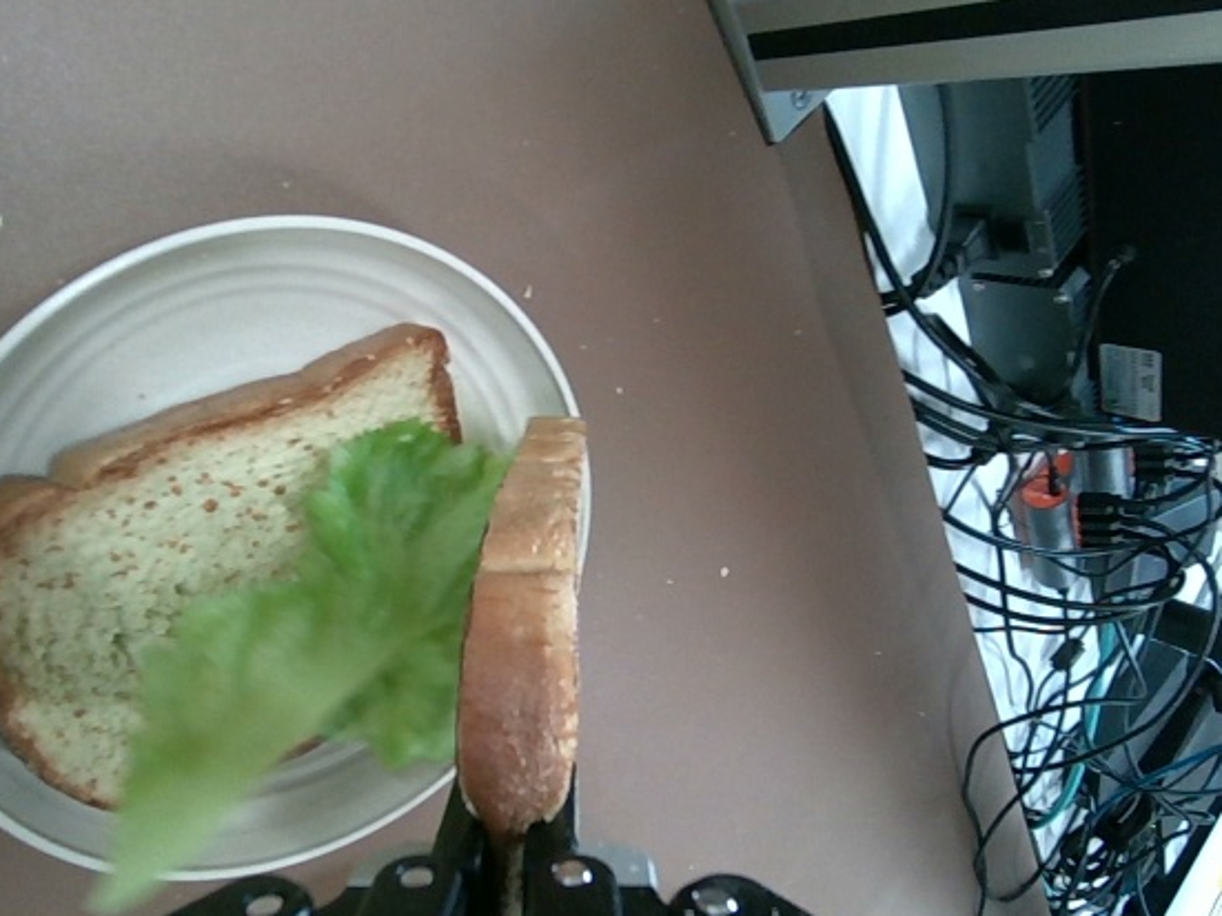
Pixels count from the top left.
If the top slice @ column 522, row 633 and the lettuce @ column 309, row 633 were lined up directly in front of the lens without changing how far each is from it, which would be at least partly hidden, the top slice @ column 522, row 633 or the lettuce @ column 309, row 633?
Options: the lettuce | the top slice
the lettuce
Printed on a clear overhead transparency and flipped over, which side of the lettuce @ column 309, row 633 would the top slice @ column 522, row 633 show up on, left or right?
Options: left | right
left
Towing the lettuce @ column 309, row 633 and the top slice @ column 522, row 633 away from the lens together, is the lettuce @ column 309, row 633 the trailing one?
Options: yes | no
no
From the camera's view, the lettuce @ column 309, row 633 is not on which side of the top slice @ column 522, row 633: right or left?
Options: left | right
right
